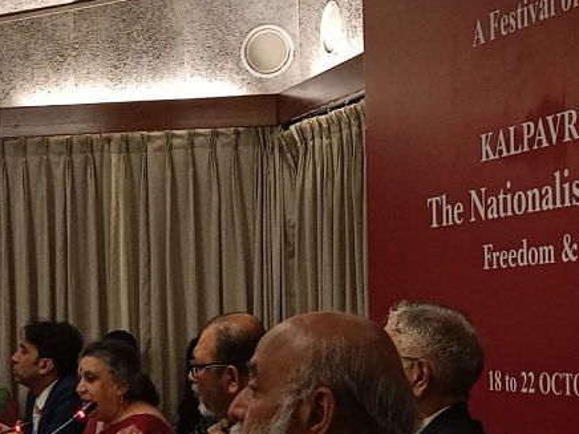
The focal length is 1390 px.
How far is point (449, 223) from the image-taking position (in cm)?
453

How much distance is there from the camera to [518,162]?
412cm

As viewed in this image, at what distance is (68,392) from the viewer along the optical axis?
6.25 meters

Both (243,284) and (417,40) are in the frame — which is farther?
(243,284)

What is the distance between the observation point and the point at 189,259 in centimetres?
743

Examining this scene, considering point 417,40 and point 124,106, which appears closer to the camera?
point 417,40

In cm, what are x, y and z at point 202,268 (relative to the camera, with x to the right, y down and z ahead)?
(-47, 28, 745)

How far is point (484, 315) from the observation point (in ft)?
14.2

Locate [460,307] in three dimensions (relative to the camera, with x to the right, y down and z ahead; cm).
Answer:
(55, 29, 447)

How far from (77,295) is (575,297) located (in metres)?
4.22

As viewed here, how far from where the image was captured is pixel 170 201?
7436 mm

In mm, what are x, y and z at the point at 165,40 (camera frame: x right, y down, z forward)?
(-675, -960, 7551)

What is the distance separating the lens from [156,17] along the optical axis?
7579mm

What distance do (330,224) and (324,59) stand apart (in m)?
0.90

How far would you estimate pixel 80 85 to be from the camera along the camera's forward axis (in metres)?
7.73

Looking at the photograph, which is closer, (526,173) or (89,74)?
(526,173)

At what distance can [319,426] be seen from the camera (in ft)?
7.72

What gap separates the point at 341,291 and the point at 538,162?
2435 millimetres

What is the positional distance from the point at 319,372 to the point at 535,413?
1.85 meters

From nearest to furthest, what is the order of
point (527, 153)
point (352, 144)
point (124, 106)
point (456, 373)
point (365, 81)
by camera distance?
point (456, 373)
point (527, 153)
point (365, 81)
point (352, 144)
point (124, 106)

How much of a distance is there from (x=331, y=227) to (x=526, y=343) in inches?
94.4

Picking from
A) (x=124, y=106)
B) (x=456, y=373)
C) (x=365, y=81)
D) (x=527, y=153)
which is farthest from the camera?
(x=124, y=106)

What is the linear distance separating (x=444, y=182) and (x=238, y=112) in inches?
111
